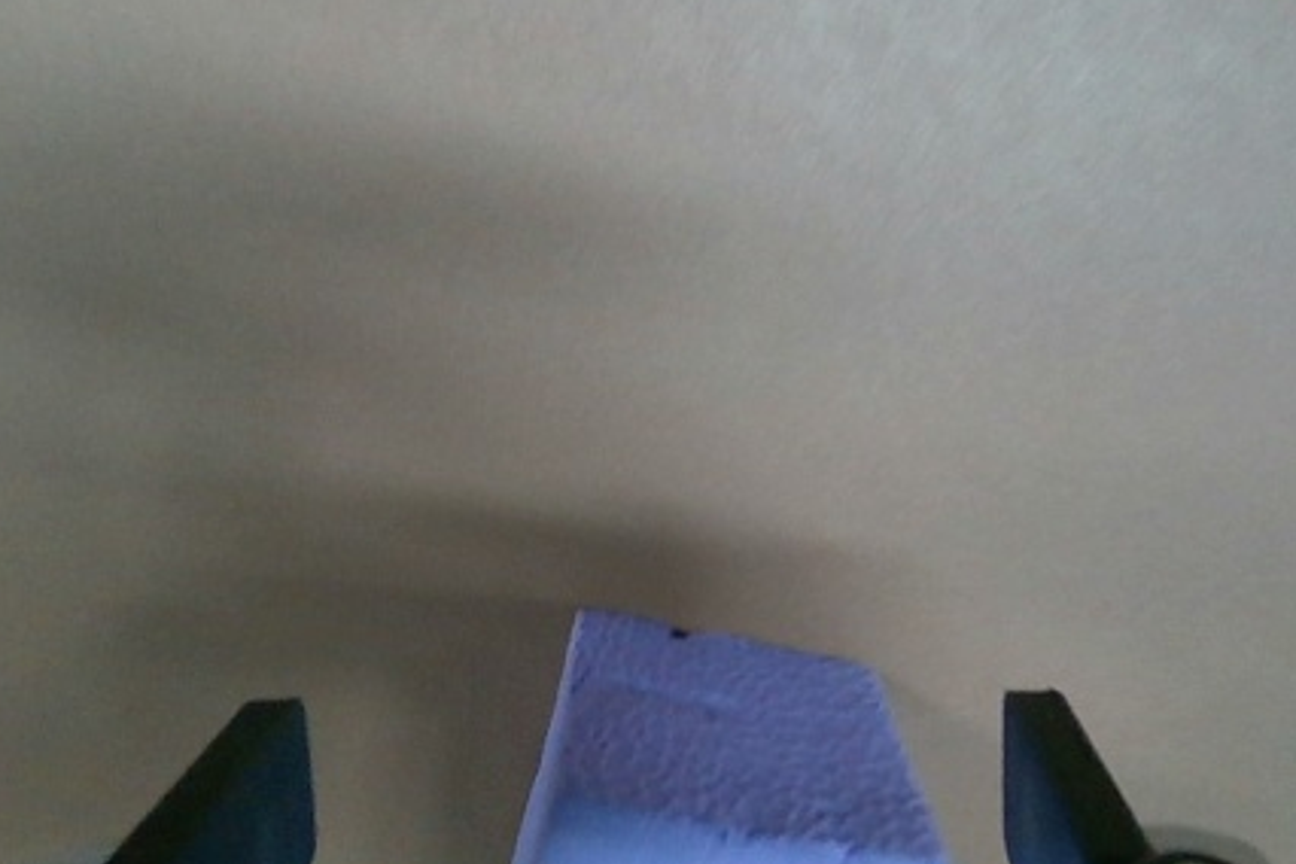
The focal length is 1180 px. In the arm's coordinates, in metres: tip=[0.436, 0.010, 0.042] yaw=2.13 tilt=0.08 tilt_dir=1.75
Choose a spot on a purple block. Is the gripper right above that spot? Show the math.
Purple block: pixel (725, 832)
Going straight down, the gripper lands at: (655, 570)
Gap right in the picture ≈ 0.009 m
Gap up in the picture ≈ -0.019 m
Picture right, in the arm's axes = (cos(yaw), sin(yaw)) = (cos(2.13), sin(2.13)) = (-0.531, 0.848)
Picture up, in the arm's axes = (-sin(yaw), cos(yaw)) = (-0.848, -0.531)
Move = gap right * picture right + gap up * picture up = 0.009 * (-0.531, 0.848) + (-0.019) * (-0.848, -0.531) = (0.011, 0.018) m
New position = tip + move = (0.436, 0.010) + (0.011, 0.018) = (0.447, 0.028) m
Distance to move = sqrt(0.011^2 + 0.018^2) = 0.021 m
Lined up (within 0.02 m)? 0.021 >= 0.02, so no
